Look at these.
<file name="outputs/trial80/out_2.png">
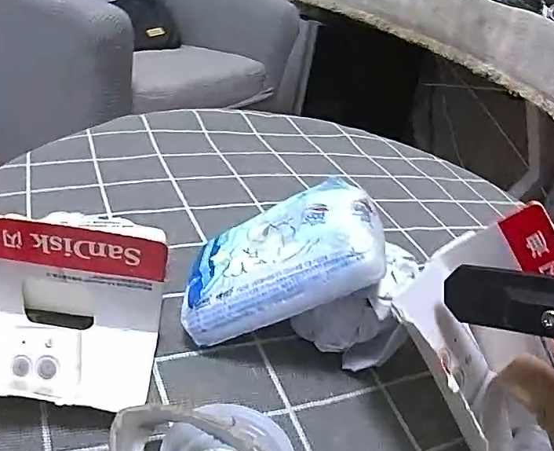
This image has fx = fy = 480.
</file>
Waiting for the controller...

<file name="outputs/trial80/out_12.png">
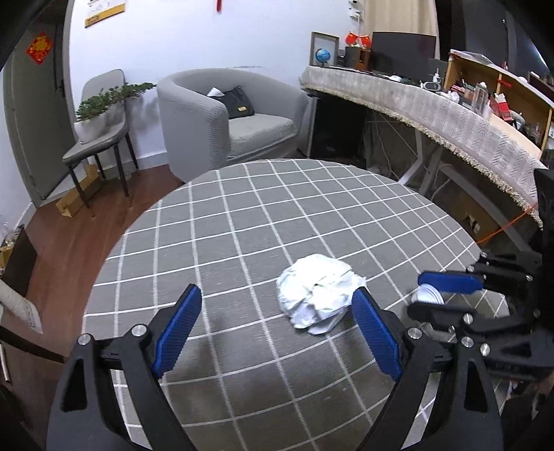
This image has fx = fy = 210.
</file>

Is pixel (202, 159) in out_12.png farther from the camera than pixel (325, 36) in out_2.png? no
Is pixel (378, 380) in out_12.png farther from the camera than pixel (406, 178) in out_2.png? no
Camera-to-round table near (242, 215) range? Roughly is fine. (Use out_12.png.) 9 in
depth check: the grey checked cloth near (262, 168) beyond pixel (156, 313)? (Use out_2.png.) yes
